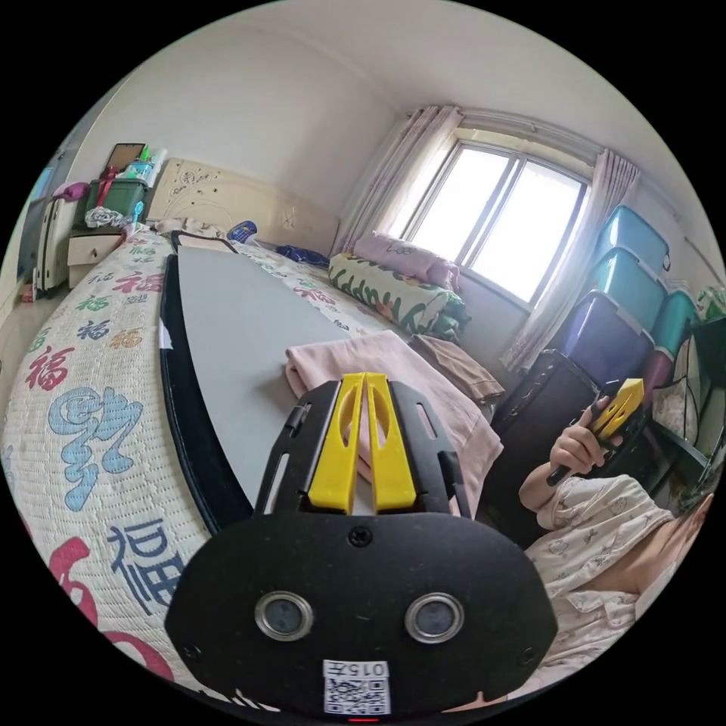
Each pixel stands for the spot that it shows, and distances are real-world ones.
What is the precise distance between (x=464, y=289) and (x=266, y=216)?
2180 millimetres

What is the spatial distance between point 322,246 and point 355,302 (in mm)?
1711

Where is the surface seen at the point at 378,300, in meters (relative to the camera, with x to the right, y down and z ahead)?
(0.081, -0.457, 1.344)

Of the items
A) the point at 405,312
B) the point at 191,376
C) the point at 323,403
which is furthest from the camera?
the point at 405,312

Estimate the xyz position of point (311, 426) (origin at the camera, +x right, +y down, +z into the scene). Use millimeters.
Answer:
(-23, 24, 85)

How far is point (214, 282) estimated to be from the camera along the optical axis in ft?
2.005

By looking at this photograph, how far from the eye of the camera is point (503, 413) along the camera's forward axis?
3.222ft

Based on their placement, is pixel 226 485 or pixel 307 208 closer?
pixel 226 485

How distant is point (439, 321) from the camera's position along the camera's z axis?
123.4 cm

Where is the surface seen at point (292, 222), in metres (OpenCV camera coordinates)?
(-0.875, -1.750, 2.069)

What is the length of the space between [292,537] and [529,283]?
7.301 ft

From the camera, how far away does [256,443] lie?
247mm

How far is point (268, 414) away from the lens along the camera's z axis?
29.7 cm

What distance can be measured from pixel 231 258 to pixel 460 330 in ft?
5.527

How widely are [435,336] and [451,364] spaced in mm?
406

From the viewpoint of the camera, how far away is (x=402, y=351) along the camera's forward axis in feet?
1.727

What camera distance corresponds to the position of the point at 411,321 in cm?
120.4

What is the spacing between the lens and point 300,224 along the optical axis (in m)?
2.153

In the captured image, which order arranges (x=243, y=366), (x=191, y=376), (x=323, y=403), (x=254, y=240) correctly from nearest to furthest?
(x=323, y=403) < (x=191, y=376) < (x=243, y=366) < (x=254, y=240)

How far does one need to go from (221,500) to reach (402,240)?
5.805 ft

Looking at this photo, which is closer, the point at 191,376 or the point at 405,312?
the point at 191,376

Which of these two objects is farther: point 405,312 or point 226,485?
point 405,312

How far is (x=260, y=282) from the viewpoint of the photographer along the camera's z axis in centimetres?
81.2
